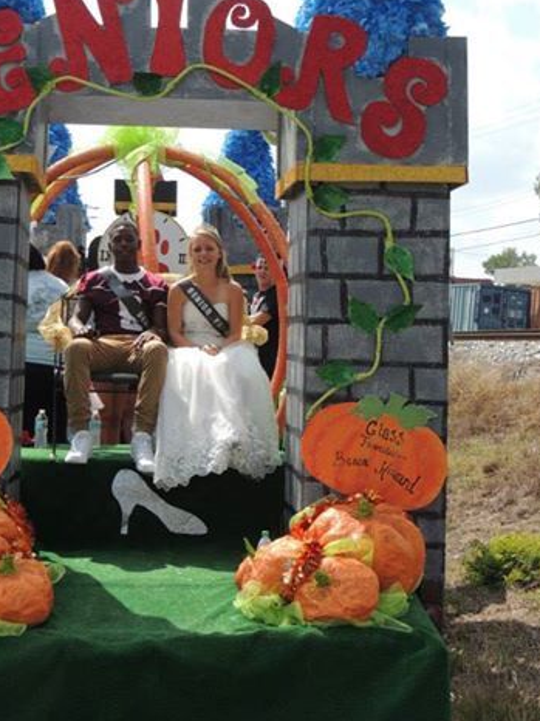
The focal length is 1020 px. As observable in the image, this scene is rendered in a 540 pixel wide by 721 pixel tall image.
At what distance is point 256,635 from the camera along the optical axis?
3799 mm

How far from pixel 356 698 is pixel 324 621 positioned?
11.8 inches

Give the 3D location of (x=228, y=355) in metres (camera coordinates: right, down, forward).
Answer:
(-0.22, -0.03, 5.32)

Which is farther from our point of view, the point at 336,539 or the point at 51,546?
the point at 51,546

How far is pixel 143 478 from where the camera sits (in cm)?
518

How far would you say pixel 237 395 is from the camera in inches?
205

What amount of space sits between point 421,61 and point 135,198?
5405 millimetres

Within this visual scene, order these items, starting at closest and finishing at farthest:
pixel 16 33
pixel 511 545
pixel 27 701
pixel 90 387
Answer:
pixel 27 701
pixel 16 33
pixel 90 387
pixel 511 545

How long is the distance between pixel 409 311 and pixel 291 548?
1.30 m

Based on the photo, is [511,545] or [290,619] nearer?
[290,619]

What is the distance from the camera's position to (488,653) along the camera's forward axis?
530 cm

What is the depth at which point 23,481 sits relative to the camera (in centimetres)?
518

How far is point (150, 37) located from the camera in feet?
15.4

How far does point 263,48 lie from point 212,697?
9.35 ft

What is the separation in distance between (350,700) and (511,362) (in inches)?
436

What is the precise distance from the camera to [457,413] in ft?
39.7

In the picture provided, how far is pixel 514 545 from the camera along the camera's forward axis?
6963 mm

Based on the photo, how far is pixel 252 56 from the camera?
15.5ft

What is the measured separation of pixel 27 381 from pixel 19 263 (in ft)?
7.50

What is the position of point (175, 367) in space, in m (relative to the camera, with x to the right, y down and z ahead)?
(-0.50, 0.04, 5.32)

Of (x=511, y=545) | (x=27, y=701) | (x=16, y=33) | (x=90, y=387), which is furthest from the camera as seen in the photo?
(x=511, y=545)

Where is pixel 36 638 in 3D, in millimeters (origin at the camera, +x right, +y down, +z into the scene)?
(-847, 1003, 3714)

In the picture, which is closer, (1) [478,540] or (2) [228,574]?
(2) [228,574]
